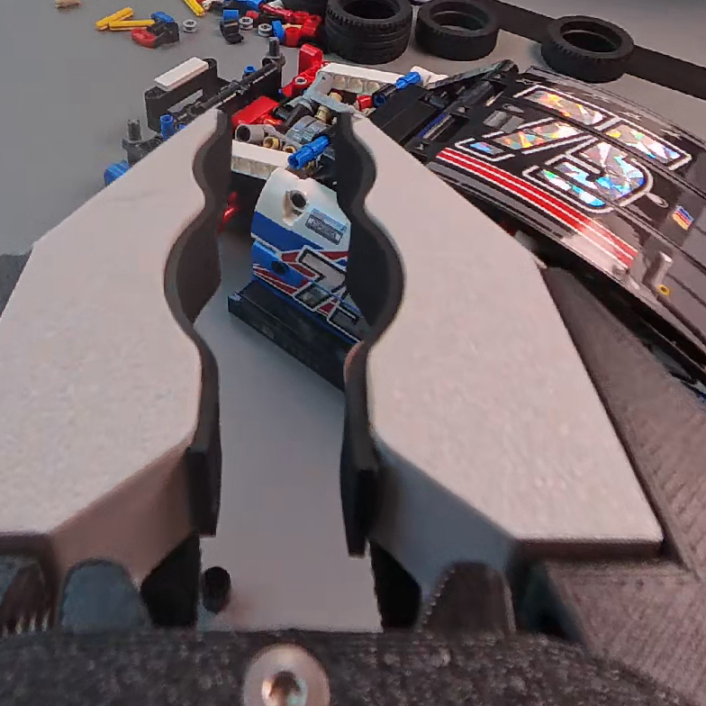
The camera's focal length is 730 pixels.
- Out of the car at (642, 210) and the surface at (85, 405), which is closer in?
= surface at (85, 405)
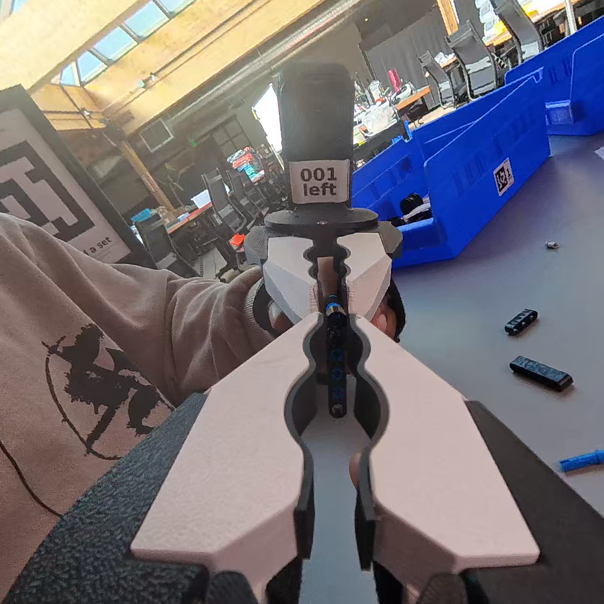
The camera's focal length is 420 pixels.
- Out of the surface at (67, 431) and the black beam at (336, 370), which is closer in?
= black beam at (336, 370)
